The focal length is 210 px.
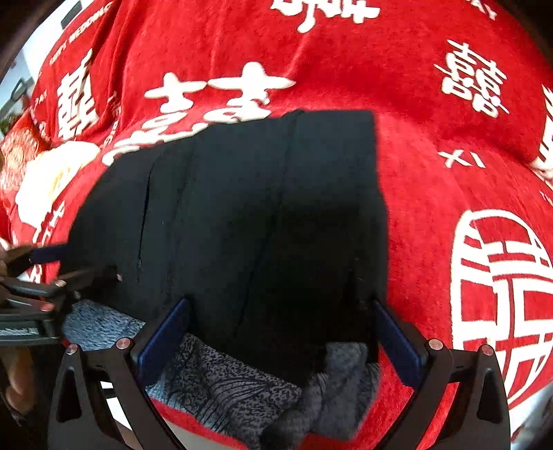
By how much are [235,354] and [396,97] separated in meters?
0.440

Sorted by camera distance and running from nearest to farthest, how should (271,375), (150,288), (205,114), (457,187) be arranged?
(271,375), (150,288), (457,187), (205,114)

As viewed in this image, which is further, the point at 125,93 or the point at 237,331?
the point at 125,93

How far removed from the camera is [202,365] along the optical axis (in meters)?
0.095

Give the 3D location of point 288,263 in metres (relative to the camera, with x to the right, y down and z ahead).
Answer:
(0.005, 0.014, 0.111)

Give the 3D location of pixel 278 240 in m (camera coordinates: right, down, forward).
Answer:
(0.000, 0.002, 0.113)

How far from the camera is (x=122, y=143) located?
331mm

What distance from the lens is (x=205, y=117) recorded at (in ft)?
1.059

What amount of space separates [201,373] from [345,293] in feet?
0.292

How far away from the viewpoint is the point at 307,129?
0.382 feet

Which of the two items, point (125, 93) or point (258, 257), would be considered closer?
point (258, 257)

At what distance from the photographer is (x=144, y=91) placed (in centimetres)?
35.8

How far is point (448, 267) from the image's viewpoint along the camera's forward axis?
150 millimetres

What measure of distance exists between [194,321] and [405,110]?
0.450 meters

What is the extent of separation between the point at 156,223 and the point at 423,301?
209 mm

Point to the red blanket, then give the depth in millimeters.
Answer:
(432, 208), 185 millimeters

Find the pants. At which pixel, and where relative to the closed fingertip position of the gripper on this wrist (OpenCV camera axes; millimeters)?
(242, 208), offset (-21, -52, -13)

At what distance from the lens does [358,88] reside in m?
0.295

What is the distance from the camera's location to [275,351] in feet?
0.333
